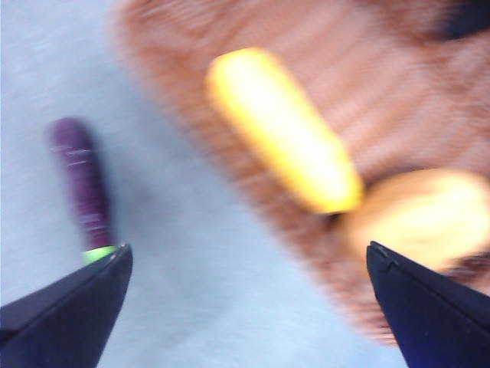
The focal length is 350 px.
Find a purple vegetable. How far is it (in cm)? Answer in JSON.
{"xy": [83, 186], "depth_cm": 33.6}
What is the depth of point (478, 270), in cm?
27.0
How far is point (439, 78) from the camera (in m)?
0.307
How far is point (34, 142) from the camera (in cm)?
38.9
